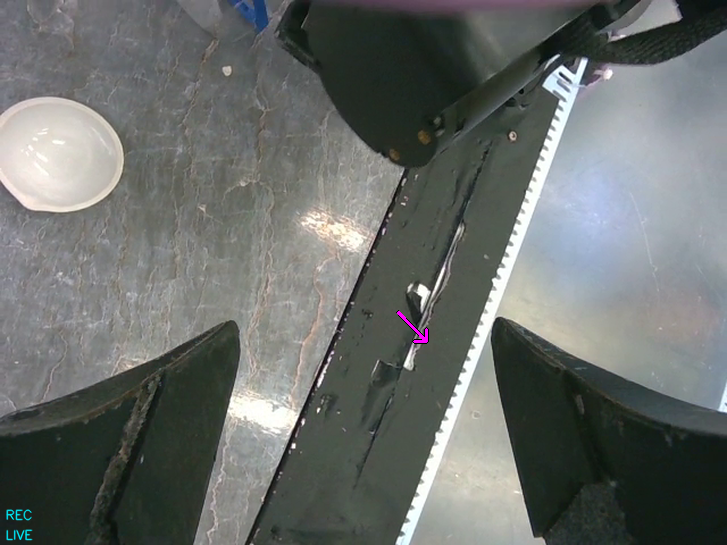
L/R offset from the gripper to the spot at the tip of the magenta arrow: 4.9 cm right
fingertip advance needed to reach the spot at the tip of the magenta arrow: 11.1 cm
